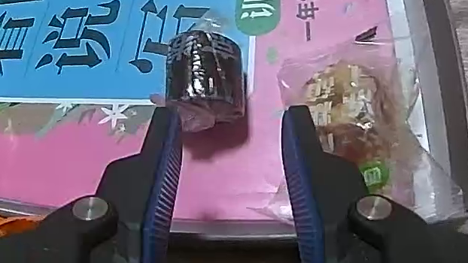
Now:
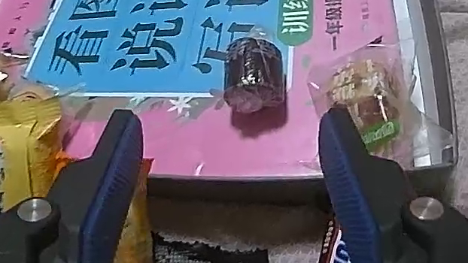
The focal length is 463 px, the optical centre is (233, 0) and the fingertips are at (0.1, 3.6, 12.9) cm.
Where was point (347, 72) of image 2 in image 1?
[324, 81]
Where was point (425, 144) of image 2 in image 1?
[434, 184]
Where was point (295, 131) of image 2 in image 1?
[259, 151]
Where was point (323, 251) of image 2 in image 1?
out of view
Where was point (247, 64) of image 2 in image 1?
[195, 68]
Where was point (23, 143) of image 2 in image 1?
out of view
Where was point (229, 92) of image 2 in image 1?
[173, 106]
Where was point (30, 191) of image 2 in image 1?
out of view
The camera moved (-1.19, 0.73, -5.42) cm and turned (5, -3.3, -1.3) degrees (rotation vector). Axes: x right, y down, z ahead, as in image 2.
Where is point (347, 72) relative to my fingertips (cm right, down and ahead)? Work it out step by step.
Match in image 1: (324, 81)
Lens distortion: small
With the camera's turn undone = (324, 81) rotated by (-5, 3.3, 1.3) degrees = (352, 127)
Parallax in y = 127 - 72 = 55 px
Pixels from centre = 127 - 0 = 127 px
Depth = (focal length * move down - pixels from centre * move ahead) / parallax = (463 * 0.73 - 127 * (-5.42)) / 55 = (337.99 - (-688.34)) / 55 = 1026.33 / 55 = 18.7 cm
Right of the camera = (x - centre x) * depth / focal length = (347 - 233) * 18.7 / 463 = 4.6 cm
Down from the camera = (y - centre y) * depth / focal length = (72 - 0) * 18.7 / 463 = 2.9 cm
Offset = (right, down, depth) - fingertips = (4.6, 2.9, 18.7) - (0.1, 3.6, 12.9) = (4.5, -0.7, 5.8) cm
Is that point where the fingertips would close? no
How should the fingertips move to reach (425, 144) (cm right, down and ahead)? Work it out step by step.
Match in image 1: (434, 184)
Lens distortion: significant, but it mostly cancels in the depth
With the camera's turn undone = (434, 184) rotated by (-5, 3.3, 1.3) degrees = (471, 244)
Parallax in y = 244 - 144 = 100 px
Pixels from centre = 244 - 0 = 244 px
Depth = (focal length * move down - pixels from centre * move ahead) / parallax = (463 * 0.73 - 244 * (-5.42)) / 100 = (337.99 - (-1322.48)) / 100 = 1660.47 / 100 = 16.6 cm
Right of the camera: about 7.6 cm
Down from the camera: about 5.7 cm
Offset = (right, down, depth) - fingertips = (7.6, 5.7, 16.6) - (0.1, 3.6, 12.9) = (7.5, 2.1, 3.7) cm
Is that point where the fingertips would close? no
